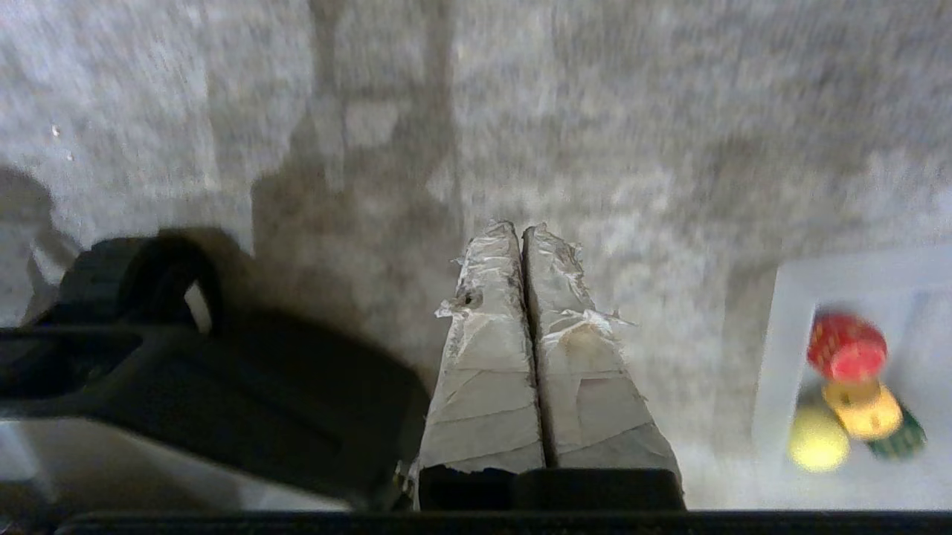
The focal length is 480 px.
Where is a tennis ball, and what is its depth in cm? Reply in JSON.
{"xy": [816, 443], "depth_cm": 49.3}
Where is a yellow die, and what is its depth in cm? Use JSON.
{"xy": [863, 408], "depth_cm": 47.4}
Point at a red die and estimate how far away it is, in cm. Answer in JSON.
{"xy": [847, 346], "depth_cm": 45.3}
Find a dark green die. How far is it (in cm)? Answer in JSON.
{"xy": [904, 439], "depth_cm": 48.6}
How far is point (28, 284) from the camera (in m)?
0.509
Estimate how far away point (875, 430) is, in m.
0.483
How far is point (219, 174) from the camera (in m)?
0.435
